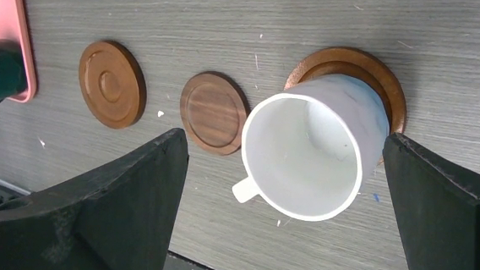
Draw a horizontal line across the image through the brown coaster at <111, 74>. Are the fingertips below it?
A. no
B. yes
B

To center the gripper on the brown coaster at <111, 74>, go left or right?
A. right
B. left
B

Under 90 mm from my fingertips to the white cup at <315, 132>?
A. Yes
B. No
B

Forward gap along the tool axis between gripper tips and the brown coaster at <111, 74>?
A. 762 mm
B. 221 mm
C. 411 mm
B

